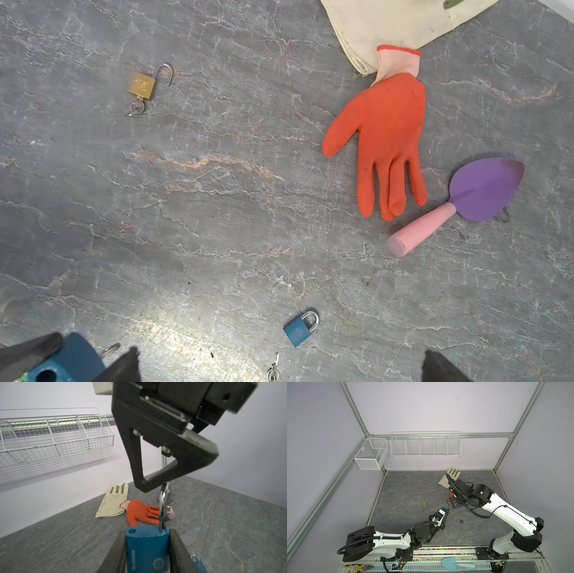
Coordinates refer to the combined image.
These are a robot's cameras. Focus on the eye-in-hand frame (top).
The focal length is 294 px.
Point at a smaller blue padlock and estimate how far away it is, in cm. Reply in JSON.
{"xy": [300, 328], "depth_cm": 34.4}
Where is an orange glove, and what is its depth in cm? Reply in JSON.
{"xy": [387, 135], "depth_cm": 36.5}
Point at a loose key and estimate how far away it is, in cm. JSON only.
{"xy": [272, 371], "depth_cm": 34.7}
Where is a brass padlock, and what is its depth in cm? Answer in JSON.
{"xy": [146, 85], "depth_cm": 34.9}
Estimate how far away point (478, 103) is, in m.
0.406
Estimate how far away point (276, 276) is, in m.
0.356
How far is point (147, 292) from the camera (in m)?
0.339
